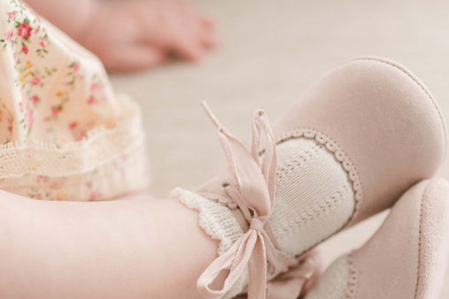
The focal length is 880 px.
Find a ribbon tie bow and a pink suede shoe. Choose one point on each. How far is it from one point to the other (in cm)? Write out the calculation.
Ribbon tie bow: at (259, 230), depth ~ 30.0 cm
Pink suede shoe: at (313, 175), depth ~ 31.1 cm
Offset in the image plane ~ 2.8 cm
Depth offset = 31.1 - 30.0 = 1.1 cm
Distance = sqrt(offset in the image plane**2 + depth offset**2) = sqrt(2.8**2 + 1.1**2) = 3.0 cm
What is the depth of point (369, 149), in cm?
31.6
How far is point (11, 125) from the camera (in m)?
0.295
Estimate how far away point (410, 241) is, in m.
0.300
